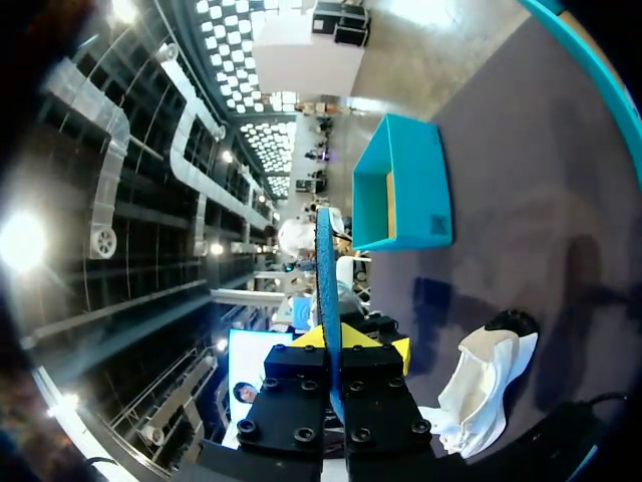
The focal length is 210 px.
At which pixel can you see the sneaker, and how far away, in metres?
(484, 388), 0.188 metres

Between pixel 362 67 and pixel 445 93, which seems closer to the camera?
pixel 445 93

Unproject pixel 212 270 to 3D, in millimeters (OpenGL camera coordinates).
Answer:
(-4410, -847, -6630)

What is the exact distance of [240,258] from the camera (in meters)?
7.692

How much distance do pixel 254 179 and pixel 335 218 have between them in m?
6.437

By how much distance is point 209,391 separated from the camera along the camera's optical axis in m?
4.850

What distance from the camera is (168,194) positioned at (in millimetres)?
4417

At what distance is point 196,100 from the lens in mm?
4078

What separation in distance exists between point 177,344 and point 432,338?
6830 mm

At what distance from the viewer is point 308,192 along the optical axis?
24.688 ft

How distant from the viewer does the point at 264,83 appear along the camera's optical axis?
174.77 inches

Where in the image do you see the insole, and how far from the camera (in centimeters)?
(323, 263), 10.1 centimeters

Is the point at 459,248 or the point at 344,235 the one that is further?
the point at 344,235

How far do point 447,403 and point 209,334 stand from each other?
314.45 inches

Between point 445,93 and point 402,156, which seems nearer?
point 402,156

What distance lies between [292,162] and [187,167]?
384.9 centimetres

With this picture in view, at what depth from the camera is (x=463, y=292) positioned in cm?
36.1

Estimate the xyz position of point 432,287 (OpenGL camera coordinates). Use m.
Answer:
(0.241, -0.101, -0.478)

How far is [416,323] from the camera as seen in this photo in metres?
0.538
